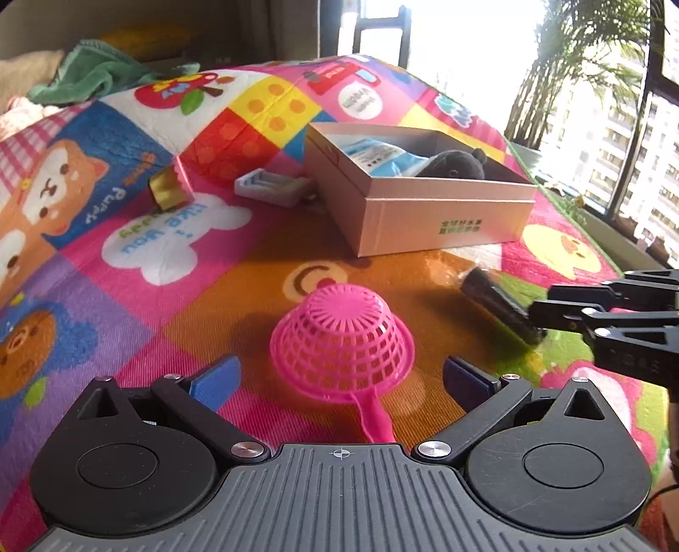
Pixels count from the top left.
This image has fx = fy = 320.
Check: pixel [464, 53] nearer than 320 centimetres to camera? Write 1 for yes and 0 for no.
1
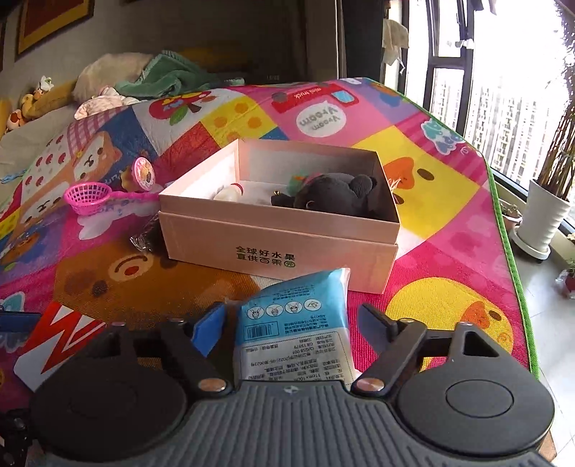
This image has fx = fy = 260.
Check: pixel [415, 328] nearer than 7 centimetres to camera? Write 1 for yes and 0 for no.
0
